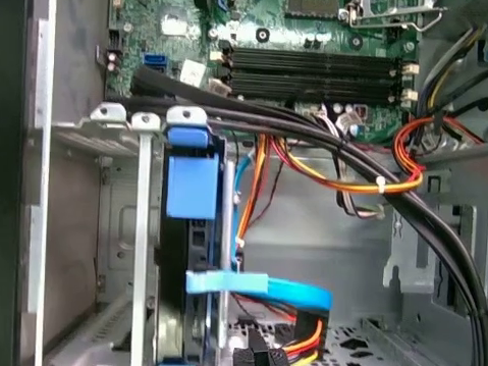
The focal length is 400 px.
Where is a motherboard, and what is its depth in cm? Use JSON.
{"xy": [254, 28], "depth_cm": 31.5}
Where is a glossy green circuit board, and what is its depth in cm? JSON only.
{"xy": [157, 17], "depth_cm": 31.2}
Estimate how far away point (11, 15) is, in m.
0.155
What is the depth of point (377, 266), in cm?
34.1
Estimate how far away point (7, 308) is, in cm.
15.8
